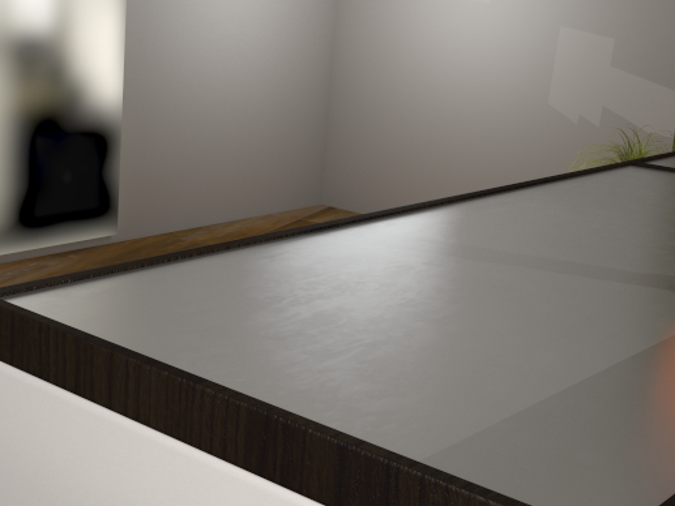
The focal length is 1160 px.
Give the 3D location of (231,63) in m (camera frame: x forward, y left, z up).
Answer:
(6.28, 0.58, 1.04)

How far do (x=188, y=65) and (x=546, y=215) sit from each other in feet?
15.0

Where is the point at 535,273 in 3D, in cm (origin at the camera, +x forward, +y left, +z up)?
(135, -23, -2)

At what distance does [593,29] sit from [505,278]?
4902mm

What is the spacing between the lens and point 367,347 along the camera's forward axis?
1043mm

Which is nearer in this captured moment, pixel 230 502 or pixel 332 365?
pixel 230 502

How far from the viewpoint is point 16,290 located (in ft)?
3.63

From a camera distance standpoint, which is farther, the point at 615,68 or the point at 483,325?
the point at 615,68

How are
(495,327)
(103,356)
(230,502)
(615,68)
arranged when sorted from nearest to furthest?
(230,502)
(103,356)
(495,327)
(615,68)

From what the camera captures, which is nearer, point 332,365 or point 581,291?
point 332,365

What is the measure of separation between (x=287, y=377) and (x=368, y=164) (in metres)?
6.02

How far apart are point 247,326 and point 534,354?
26 centimetres

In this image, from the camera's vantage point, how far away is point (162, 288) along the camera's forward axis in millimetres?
1168

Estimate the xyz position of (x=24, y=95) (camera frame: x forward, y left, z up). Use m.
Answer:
(5.19, 1.43, 0.72)

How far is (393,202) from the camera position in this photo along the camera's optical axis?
686 cm

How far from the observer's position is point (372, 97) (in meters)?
6.84

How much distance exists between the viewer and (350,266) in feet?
4.31

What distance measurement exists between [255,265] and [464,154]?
5326mm

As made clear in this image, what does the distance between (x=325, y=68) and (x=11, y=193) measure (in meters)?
2.37

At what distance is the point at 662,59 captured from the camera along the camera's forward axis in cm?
576

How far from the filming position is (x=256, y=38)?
21.0ft

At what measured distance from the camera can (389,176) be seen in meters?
6.85

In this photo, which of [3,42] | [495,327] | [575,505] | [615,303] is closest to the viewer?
[575,505]
